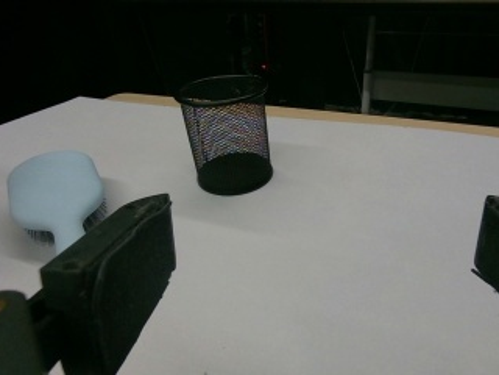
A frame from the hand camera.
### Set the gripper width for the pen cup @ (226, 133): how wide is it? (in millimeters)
74mm.

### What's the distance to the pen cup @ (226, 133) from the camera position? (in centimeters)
31.0cm.

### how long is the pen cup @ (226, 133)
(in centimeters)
12.4cm.

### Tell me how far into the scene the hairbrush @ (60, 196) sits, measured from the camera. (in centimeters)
28.6cm.

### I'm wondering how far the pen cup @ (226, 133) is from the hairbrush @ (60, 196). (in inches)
5.9in.

